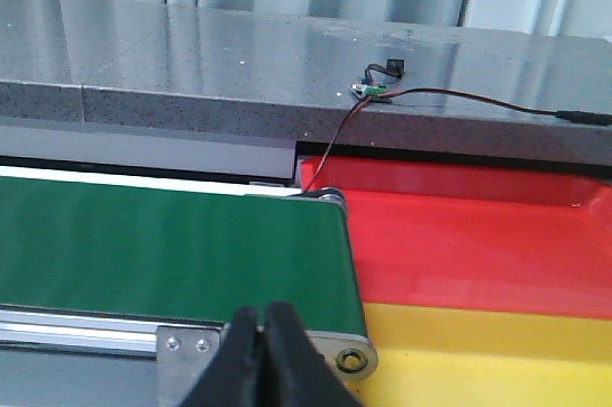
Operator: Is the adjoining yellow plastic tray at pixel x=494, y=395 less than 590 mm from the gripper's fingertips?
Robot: yes
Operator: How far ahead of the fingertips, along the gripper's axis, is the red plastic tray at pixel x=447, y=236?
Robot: Roughly 38.4 cm.
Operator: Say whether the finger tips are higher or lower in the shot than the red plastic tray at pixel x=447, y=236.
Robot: Lower.
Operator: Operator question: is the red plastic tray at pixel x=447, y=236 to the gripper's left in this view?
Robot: no
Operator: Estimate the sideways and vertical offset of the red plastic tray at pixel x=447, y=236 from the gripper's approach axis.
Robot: Right 17.4 cm, down 14.8 cm.
